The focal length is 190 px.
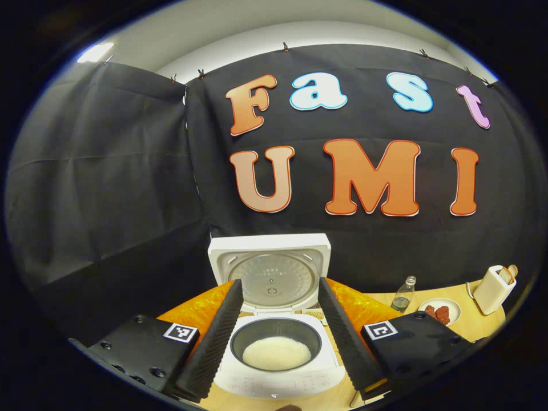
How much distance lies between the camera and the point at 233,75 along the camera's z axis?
2.485 ft

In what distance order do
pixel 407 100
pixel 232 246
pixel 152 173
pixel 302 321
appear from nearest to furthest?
pixel 232 246 < pixel 302 321 < pixel 407 100 < pixel 152 173

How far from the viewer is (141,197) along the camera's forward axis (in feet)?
1.927

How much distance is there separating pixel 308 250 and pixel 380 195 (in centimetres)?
41.1

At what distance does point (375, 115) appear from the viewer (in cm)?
50.5

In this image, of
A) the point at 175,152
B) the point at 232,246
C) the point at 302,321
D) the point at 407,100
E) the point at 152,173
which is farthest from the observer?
the point at 175,152

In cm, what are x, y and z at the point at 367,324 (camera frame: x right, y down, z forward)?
(5.0, 7.2, 6.9)

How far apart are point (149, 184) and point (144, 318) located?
75.0 cm

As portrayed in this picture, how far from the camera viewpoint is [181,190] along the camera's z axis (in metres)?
0.825

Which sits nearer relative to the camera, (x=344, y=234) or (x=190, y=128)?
(x=344, y=234)

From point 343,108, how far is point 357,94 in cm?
9.7

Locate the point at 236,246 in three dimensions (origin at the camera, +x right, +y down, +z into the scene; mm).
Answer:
(-66, 82, 306)

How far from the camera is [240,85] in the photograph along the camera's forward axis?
74.9cm

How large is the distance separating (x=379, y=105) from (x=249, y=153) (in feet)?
1.984

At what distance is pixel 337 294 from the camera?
0.111m

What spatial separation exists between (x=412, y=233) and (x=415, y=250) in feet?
0.260

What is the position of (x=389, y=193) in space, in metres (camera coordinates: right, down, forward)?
(0.402, -0.049, 0.545)

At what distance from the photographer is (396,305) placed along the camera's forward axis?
0.365 m

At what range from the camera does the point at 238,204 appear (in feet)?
3.057

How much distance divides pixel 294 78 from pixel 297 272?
33.06 inches

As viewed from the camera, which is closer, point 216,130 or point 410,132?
point 410,132

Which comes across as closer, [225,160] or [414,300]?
[414,300]

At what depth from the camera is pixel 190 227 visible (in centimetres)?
85.2
